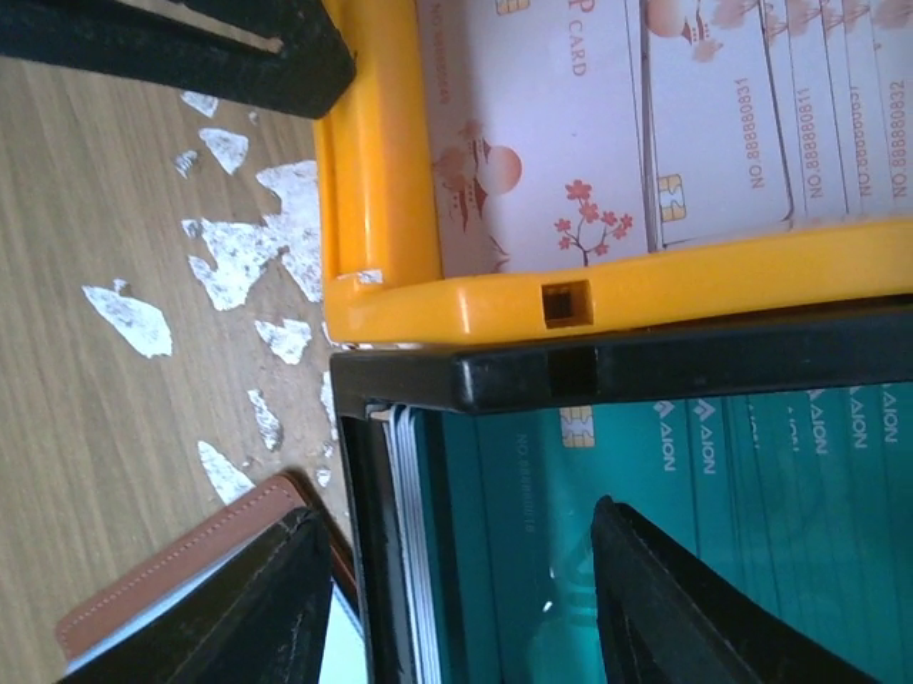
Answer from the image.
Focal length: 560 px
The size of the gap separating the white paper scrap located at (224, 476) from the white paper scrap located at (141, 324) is 30 millimetres.
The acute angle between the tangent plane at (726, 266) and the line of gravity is 85°.
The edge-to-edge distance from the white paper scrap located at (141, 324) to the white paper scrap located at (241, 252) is 17 millimetres.
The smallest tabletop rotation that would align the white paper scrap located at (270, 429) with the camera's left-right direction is 71°.
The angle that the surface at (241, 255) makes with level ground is 5°.
